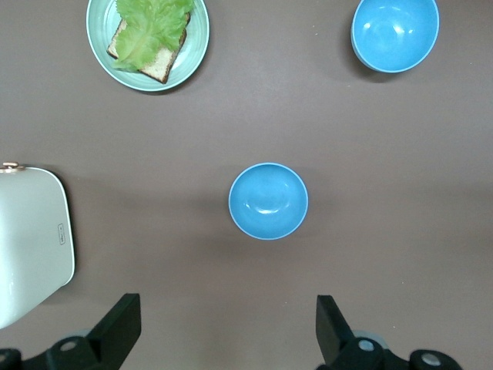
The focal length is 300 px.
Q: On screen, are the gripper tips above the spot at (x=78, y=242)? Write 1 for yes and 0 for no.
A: 0
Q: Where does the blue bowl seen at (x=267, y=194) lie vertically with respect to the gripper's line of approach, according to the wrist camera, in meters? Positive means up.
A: 0.016
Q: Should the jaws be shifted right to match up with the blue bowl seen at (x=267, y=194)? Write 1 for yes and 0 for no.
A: 1
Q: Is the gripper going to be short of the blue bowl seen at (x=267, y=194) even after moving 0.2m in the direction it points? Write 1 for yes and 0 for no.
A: 1
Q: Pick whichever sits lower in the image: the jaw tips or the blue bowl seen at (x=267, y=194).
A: the jaw tips
